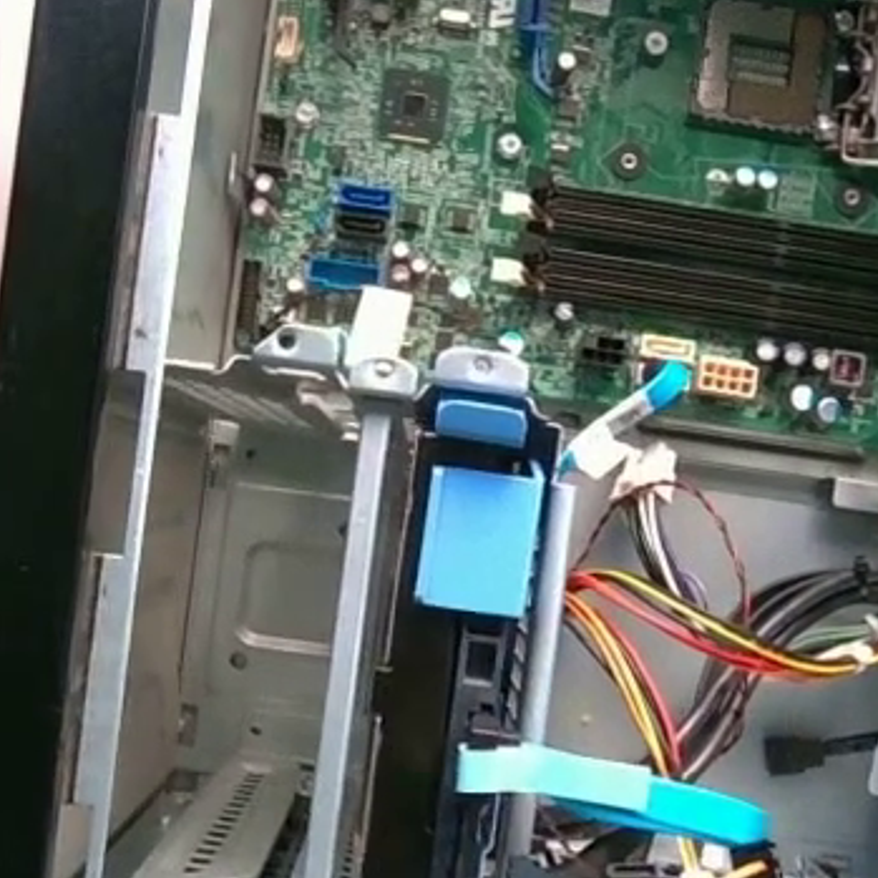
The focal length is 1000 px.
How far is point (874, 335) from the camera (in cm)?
32.1
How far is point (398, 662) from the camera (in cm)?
18.8
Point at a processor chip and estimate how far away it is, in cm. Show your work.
Location: (758, 79)
Edge pixels: (750, 126), (770, 7)
Apparent span = sqrt((770 - 750)**2 + (126 - 7)**2) = 121 px
Real span ~ 3.9 cm
Depth = focal length * real span / apparent span = 1000 * 3.9 / 121 = 32.2 cm
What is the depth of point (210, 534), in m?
0.33
